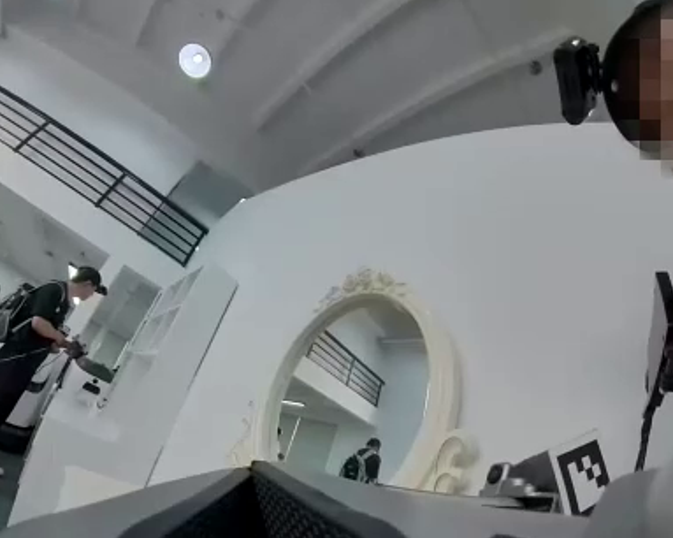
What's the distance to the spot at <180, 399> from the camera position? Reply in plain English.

Looks like 108 centimeters.

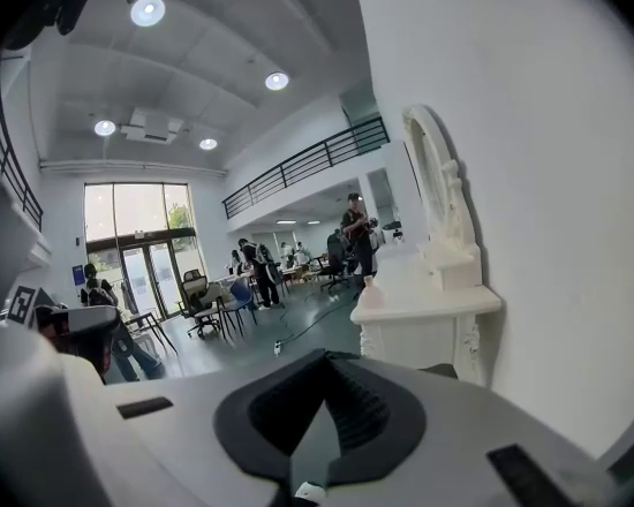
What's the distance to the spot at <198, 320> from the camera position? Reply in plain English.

Looks like 267 centimeters.

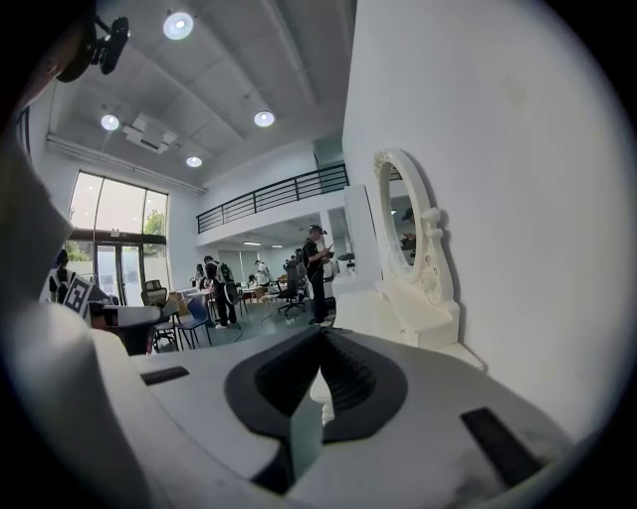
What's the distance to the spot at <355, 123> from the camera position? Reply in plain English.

Looks like 127 centimeters.

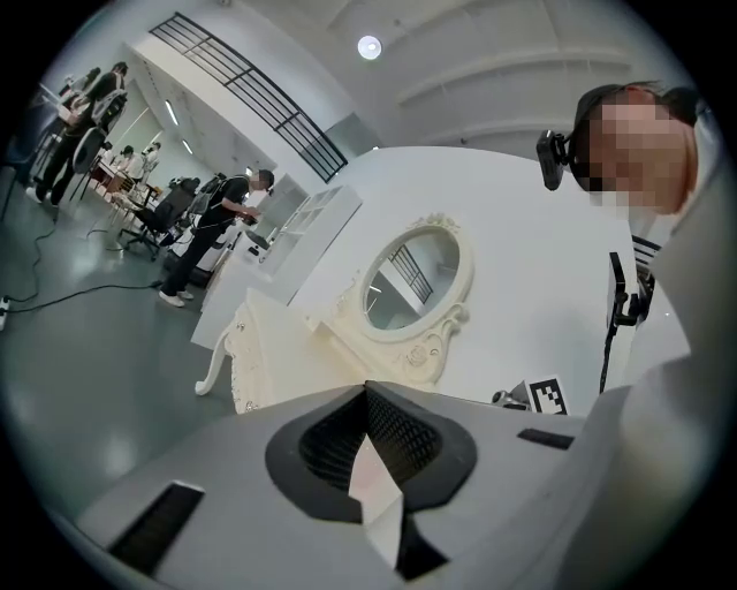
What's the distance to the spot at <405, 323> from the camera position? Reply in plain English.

Looks like 70 centimeters.

